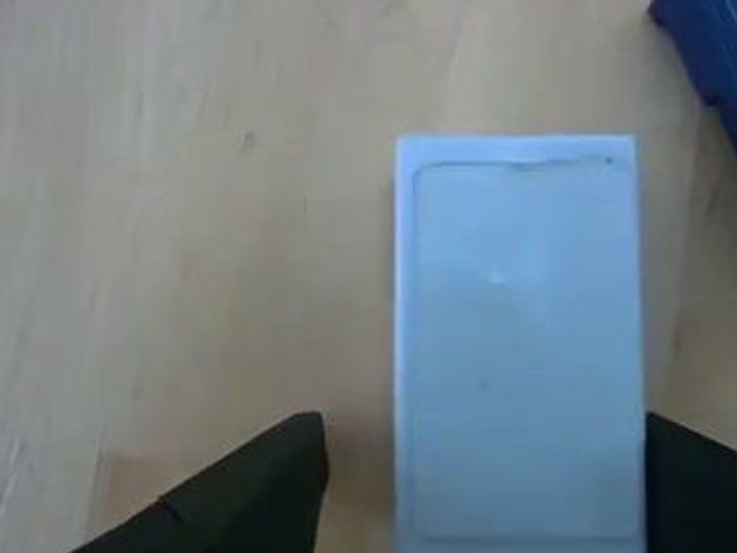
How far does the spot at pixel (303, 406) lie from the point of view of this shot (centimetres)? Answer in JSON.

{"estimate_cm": 11.0}

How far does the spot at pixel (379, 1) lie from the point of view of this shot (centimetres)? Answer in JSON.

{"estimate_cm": 11.9}

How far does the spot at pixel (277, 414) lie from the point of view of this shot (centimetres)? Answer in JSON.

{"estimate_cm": 11.0}

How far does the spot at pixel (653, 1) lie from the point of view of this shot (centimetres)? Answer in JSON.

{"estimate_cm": 11.4}

